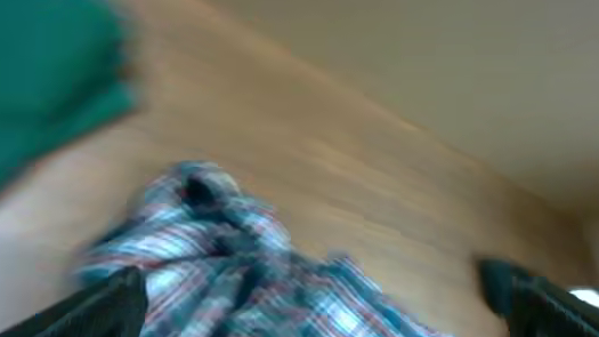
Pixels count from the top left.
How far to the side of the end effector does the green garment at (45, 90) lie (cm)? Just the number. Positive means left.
26
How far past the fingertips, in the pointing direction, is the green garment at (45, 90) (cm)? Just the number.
26
